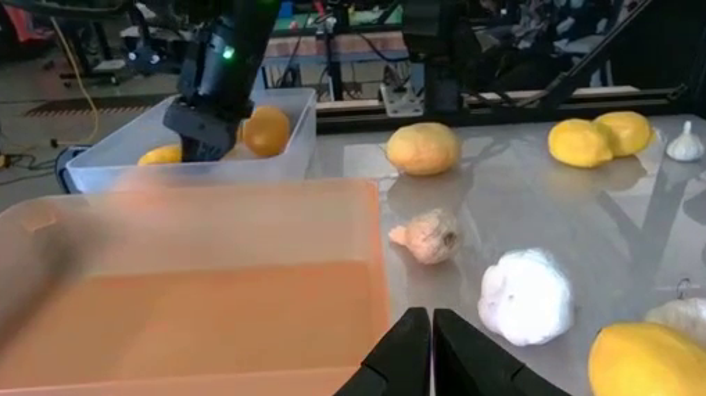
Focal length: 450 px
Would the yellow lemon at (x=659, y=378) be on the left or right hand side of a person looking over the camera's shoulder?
Right.

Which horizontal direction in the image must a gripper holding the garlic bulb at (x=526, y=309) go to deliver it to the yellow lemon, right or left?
Right.

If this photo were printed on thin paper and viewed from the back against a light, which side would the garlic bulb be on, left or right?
Left.

